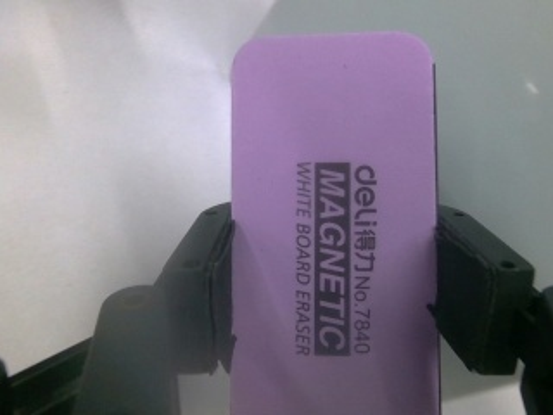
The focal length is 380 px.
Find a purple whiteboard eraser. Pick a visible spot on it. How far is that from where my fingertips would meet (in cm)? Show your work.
Where the fingertips would meet: pixel (326, 236), depth: about 11.2 cm
Purple whiteboard eraser: pixel (334, 191), depth: about 7.9 cm
Forward = object depth - fingertip depth = 7.9 - 11.2 = -3.3 cm
Right of the fingertips: about -0.1 cm
Down from the fingertips: about -1.2 cm
Total distance = sqrt(forward^2 + right^2 + down^2) = sqrt((-3.3)^2 + (-0.1)^2 + (-1.2)^2) = 3.5 cm
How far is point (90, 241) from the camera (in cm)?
17.1
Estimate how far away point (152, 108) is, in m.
0.216
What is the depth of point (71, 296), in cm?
15.8
